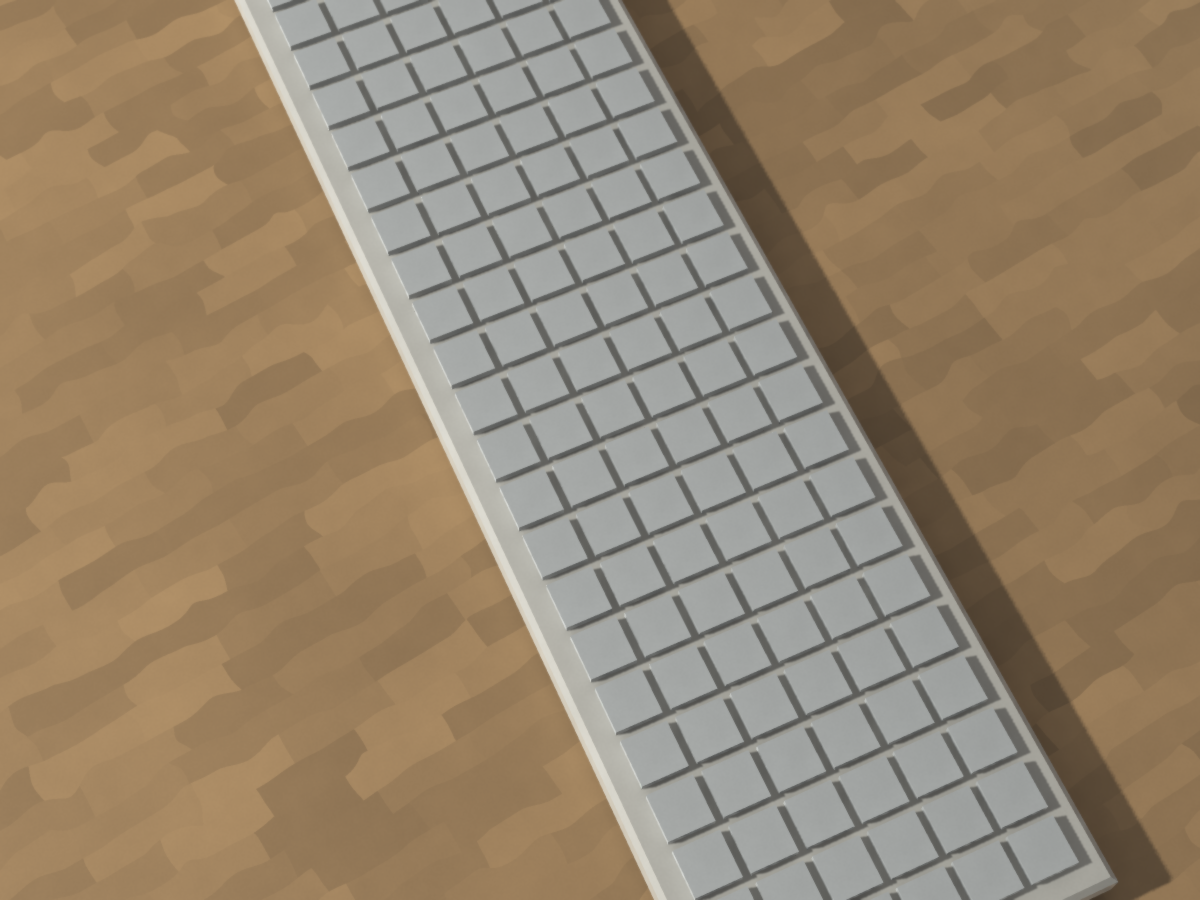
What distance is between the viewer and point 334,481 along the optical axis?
2.305ft

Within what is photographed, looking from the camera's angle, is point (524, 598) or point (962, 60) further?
point (962, 60)

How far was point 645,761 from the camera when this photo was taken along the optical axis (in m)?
0.64

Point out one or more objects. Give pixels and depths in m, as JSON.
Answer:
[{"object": "keyboard", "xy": [667, 464], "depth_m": 0.687}]

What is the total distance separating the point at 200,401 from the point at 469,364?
0.311 ft

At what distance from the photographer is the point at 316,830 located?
651mm

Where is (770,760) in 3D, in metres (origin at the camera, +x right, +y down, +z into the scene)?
(0.053, 0.096, 0.645)

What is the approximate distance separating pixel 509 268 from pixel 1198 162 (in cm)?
25.6

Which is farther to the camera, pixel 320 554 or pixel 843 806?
pixel 320 554

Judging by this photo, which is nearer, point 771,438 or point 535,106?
point 771,438

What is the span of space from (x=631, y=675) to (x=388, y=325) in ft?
0.51

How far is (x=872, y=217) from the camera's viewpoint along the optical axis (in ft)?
2.46

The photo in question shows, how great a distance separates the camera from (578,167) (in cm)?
74.0

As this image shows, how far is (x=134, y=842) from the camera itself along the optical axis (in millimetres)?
649

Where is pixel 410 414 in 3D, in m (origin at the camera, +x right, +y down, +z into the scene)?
(-0.065, -0.012, 0.714)

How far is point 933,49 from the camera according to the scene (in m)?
0.78

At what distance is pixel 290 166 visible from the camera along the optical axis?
75.6cm

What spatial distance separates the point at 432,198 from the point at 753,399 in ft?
0.44
